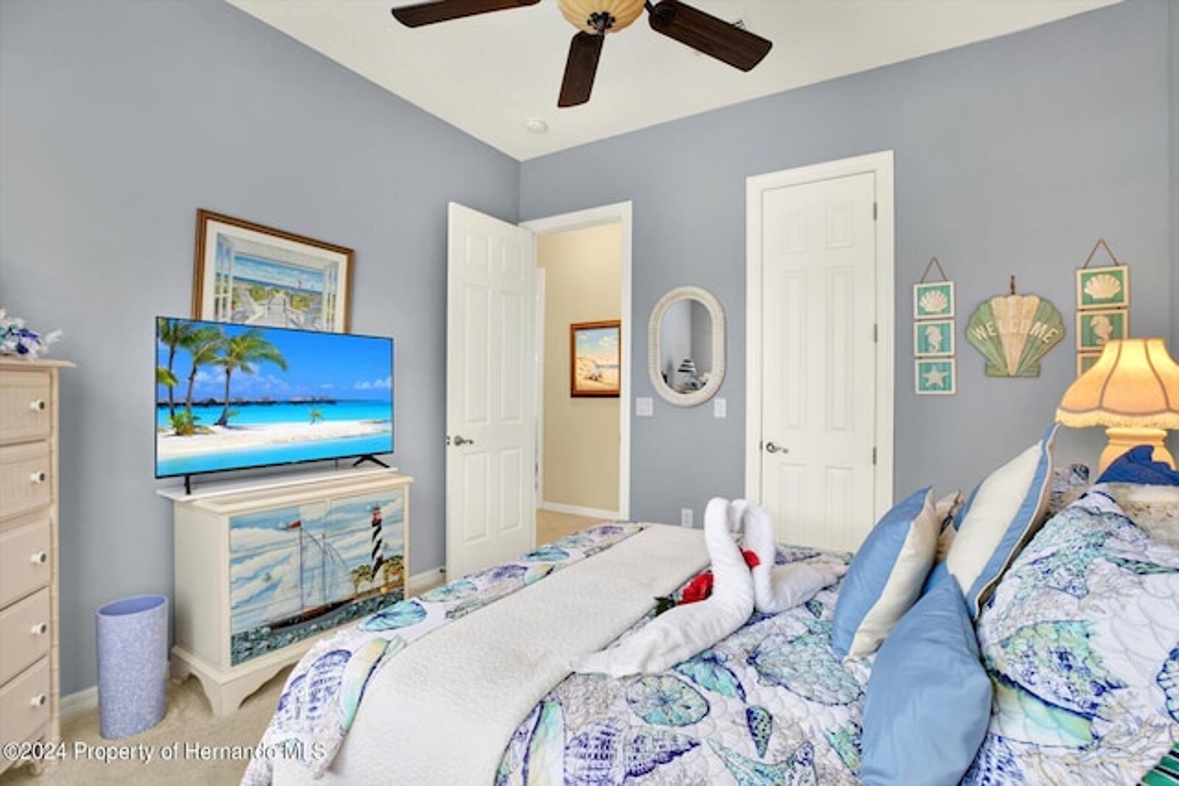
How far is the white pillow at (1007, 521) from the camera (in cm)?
115.2
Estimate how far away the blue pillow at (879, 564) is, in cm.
124.1
